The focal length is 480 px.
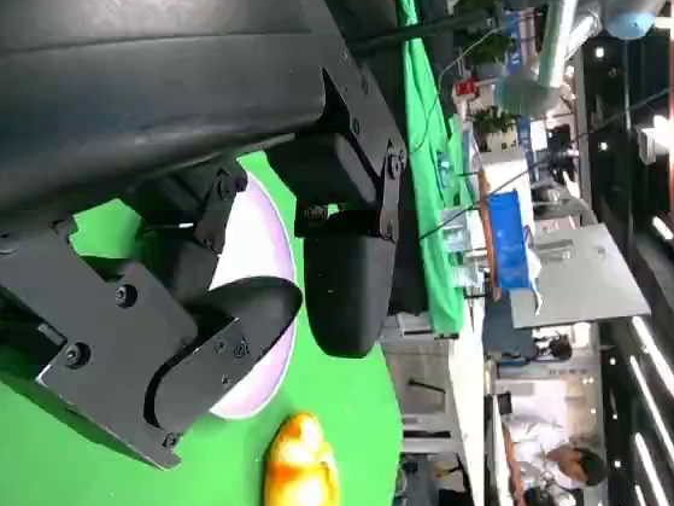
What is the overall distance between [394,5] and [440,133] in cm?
38.6

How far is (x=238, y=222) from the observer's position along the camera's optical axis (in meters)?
0.42

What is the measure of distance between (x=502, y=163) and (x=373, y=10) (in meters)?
1.22

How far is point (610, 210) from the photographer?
4329mm

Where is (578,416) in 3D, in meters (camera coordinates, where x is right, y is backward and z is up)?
(1.881, -3.694, -1.277)

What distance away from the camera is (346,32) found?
0.87 m

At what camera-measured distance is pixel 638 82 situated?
13.491ft

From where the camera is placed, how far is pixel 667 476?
12.051 feet

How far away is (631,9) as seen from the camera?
1457mm

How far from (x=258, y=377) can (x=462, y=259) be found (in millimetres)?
882

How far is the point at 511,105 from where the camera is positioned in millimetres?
1543

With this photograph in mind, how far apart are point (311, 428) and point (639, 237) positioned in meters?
4.63

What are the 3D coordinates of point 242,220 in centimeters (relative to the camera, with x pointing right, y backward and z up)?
(-8.3, -42.2, 2.9)

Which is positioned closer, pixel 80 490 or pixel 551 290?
pixel 80 490

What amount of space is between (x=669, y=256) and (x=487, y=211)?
12.104 feet

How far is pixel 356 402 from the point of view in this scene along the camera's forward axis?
633mm

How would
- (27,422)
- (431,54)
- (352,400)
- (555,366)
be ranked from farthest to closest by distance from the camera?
(555,366), (431,54), (352,400), (27,422)

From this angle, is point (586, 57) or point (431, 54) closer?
point (431, 54)

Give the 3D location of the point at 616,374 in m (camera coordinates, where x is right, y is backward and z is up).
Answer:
(2.259, -3.820, -0.989)

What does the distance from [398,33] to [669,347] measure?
390.3cm

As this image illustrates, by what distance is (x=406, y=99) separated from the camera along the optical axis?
907mm

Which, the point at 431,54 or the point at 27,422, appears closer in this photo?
the point at 27,422

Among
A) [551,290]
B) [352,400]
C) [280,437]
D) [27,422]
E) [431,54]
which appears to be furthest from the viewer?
[551,290]
